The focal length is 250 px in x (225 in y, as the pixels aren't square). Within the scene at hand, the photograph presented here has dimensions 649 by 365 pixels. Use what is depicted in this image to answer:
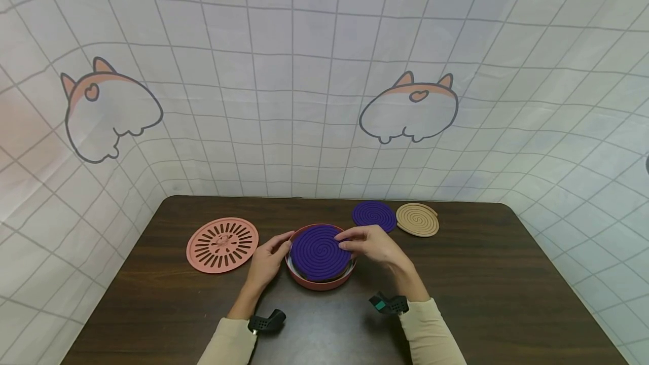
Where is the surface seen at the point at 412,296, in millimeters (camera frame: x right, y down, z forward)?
(147, 213, 426)

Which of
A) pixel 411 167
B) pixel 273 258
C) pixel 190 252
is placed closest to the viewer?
pixel 273 258

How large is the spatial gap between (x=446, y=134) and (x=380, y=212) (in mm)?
279

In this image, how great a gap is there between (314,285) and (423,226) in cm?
34.0

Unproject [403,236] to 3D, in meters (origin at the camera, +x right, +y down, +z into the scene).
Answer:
(0.204, 0.154, 0.653)

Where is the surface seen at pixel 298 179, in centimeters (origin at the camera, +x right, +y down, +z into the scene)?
(-7.2, -1.0, 68.1)

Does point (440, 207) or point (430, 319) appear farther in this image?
point (440, 207)

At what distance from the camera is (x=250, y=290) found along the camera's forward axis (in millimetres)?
468

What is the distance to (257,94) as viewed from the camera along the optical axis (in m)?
0.491

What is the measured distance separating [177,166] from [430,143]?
62.9 centimetres

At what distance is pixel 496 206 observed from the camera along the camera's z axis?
2.513 ft

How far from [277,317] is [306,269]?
10.5cm

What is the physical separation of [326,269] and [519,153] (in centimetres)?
55.3

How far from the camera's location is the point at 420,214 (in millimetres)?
705

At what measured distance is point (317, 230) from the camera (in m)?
0.562

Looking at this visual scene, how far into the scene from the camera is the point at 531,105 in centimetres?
51.7

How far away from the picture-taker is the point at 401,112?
52.4 centimetres

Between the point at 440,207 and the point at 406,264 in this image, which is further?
the point at 440,207

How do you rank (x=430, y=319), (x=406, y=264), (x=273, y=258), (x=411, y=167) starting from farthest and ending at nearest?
(x=411, y=167) > (x=273, y=258) > (x=406, y=264) > (x=430, y=319)

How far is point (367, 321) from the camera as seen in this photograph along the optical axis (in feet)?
1.641

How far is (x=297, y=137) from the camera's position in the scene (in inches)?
22.67

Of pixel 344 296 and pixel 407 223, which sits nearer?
pixel 344 296

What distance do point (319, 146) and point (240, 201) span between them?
304 millimetres
